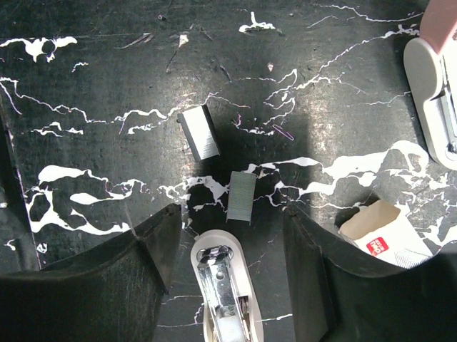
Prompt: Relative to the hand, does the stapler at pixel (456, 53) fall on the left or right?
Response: Right.

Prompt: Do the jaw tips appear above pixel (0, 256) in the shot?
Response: Yes.

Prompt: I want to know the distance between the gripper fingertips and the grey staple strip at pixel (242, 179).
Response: 19 millimeters.

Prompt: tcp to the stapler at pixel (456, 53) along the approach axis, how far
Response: 30 millimeters.

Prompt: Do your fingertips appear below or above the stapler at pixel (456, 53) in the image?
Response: Below.

